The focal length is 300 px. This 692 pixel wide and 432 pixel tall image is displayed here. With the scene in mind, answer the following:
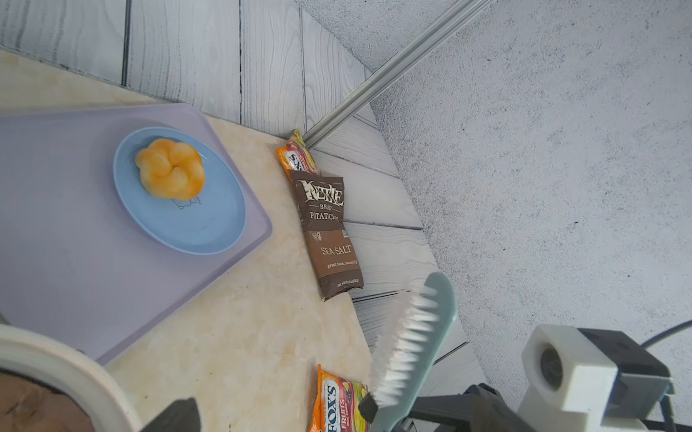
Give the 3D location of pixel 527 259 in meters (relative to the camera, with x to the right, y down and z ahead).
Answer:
(0.416, 0.097, 0.718)

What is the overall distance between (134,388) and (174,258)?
0.507 ft

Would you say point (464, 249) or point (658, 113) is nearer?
point (658, 113)

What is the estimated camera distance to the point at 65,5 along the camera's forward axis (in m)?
0.343

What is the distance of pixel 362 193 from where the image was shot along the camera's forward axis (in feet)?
2.540

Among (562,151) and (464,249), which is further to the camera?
(464,249)

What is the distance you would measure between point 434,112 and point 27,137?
2.644ft

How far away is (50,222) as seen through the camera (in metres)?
0.298

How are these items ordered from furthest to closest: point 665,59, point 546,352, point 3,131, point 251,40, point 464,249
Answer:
1. point 464,249
2. point 665,59
3. point 251,40
4. point 3,131
5. point 546,352

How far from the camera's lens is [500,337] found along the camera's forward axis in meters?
0.757

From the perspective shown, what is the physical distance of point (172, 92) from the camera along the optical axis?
0.497 metres

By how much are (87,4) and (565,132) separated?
841mm

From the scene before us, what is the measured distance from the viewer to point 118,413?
16.4 centimetres

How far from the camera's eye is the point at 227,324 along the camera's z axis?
42.2 cm

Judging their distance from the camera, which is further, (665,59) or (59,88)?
(665,59)

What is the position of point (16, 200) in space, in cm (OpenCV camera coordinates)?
(-34.2, -1.6, 28.2)

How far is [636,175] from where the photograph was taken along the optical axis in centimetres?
61.2

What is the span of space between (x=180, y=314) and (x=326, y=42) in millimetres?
596

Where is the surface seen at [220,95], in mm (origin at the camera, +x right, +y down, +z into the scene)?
(-242, -214, 560)

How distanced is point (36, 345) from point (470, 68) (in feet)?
2.889

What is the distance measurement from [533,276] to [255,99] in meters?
0.722

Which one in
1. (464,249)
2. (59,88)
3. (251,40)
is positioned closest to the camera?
(59,88)

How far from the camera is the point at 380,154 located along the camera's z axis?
0.878 meters
